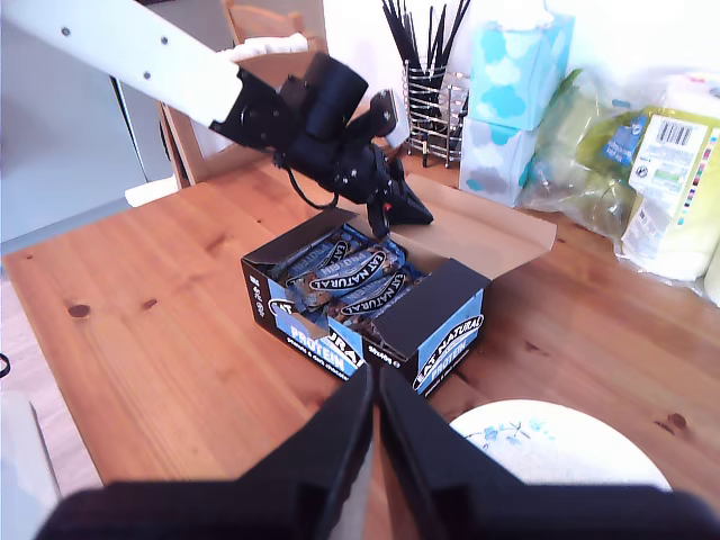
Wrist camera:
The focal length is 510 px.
3D distance between the point at (618, 424) and the carton box at (371, 297): 260 mm.
sensor-to-point at (388, 326) distance: 459 mm.
lens-to-carton box at (371, 297) distance: 524 mm.
dist the point at (651, 284) to the point at (361, 66): 755 mm.
